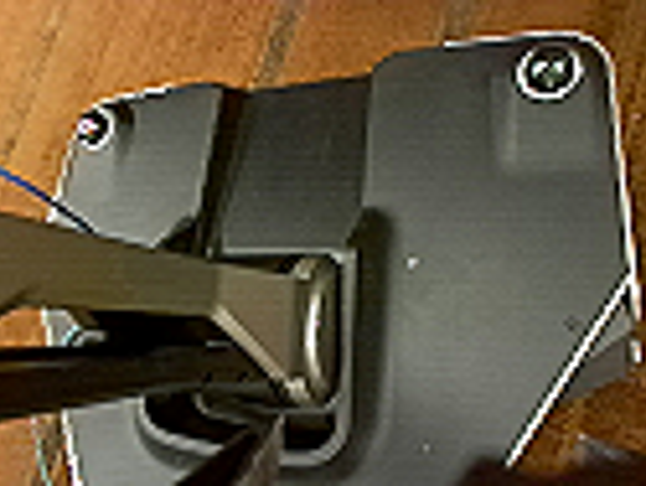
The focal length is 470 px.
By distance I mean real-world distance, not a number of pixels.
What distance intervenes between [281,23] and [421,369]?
28.55 inches

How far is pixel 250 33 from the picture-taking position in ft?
2.923

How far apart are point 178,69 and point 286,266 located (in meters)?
0.660

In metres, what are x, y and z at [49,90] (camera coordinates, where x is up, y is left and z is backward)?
(0.337, 0.601, -1.071)

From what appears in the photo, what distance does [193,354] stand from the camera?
12.48 inches

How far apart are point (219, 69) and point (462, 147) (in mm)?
627

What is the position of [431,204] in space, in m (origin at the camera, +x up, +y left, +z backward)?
(0.035, -0.099, -0.418)

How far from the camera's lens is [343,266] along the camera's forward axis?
41.6 cm

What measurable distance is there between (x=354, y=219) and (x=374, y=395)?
167 millimetres

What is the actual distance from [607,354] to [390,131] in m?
0.272

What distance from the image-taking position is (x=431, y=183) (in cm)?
42.3

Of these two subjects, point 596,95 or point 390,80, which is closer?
point 596,95

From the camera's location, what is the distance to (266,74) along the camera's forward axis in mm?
860

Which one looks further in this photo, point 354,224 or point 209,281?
point 354,224

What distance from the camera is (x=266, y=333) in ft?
1.144

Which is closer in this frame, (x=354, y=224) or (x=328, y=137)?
(x=354, y=224)

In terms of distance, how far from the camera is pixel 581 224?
369 mm

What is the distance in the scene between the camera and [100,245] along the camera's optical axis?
9.57 inches

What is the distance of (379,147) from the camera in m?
0.453

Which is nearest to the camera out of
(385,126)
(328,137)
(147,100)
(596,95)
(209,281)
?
(209,281)

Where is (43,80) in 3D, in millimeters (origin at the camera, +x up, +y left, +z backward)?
(363, 618, -1083)

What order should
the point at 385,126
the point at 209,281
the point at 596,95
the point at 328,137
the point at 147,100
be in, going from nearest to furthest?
the point at 209,281 < the point at 596,95 < the point at 385,126 < the point at 328,137 < the point at 147,100

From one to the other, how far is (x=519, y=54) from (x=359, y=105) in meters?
0.171
